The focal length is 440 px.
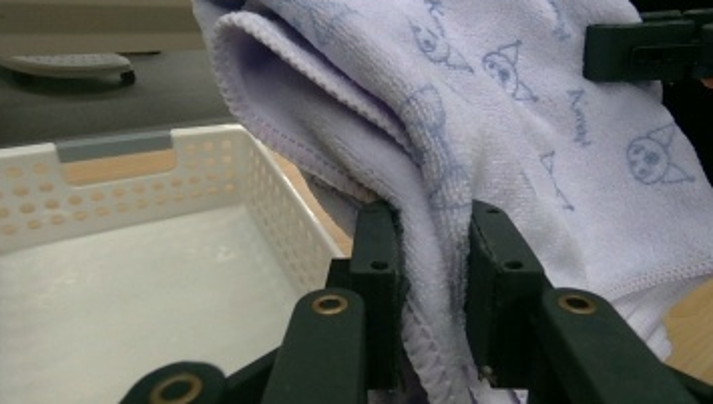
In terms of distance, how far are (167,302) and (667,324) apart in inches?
17.21

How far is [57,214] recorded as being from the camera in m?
0.354

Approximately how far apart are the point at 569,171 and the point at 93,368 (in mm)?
306

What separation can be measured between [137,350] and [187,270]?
7.6 cm

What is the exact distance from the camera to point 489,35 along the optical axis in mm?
177

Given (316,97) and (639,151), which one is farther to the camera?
(639,151)

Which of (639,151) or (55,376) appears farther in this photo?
(55,376)

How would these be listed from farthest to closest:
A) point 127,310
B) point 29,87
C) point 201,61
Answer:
point 201,61 > point 29,87 > point 127,310

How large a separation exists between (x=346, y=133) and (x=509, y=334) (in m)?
0.055

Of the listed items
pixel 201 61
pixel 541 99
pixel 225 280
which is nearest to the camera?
pixel 541 99

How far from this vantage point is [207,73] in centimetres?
197.2

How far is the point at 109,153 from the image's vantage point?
13.96 inches

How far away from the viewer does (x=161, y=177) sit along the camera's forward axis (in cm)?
38.2

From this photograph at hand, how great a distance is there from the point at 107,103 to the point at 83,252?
151.8 centimetres

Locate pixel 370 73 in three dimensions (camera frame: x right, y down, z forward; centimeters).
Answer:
(0.3, -2.7, 9.4)

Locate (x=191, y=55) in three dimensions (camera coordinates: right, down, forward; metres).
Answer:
(-0.763, -0.682, 2.089)

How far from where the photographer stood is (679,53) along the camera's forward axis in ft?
0.564

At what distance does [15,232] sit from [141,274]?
96 mm

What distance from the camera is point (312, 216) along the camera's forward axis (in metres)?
0.313

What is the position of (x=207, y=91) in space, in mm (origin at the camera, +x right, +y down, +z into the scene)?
(-609, -455, 1843)

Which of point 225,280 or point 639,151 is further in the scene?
point 225,280

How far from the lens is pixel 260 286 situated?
0.359 metres

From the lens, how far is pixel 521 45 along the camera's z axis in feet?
0.590
